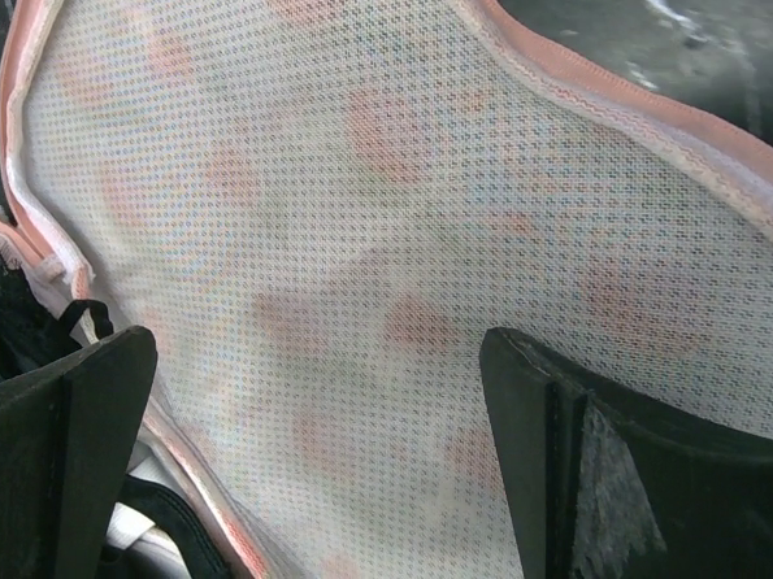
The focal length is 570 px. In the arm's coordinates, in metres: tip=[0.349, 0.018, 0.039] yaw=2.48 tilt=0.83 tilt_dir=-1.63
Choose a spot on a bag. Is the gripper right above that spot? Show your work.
Bag: pixel (329, 173)
Spot straight below the gripper: (363, 313)
Offset right in the image ≈ -0.011 m
Offset up in the image ≈ 0.042 m
Image right, in the arm's axes = (cos(yaw), sin(yaw)) = (cos(2.48), sin(2.48)) = (-0.789, 0.614)
Image up, in the arm's axes = (-sin(yaw), cos(yaw)) = (-0.614, -0.789)
Move = offset right · image right + offset up · image up = -0.011 · (-0.789, 0.614) + 0.042 · (-0.614, -0.789) = (-0.017, -0.040) m
Target = tip + move = (0.349, 0.018) + (-0.017, -0.040) = (0.332, -0.022) m
Length of the move = √((-0.017)² + (-0.040)²) = 0.043 m
Lined up (within 0.02 m)? 0.043 ≥ 0.02, so no
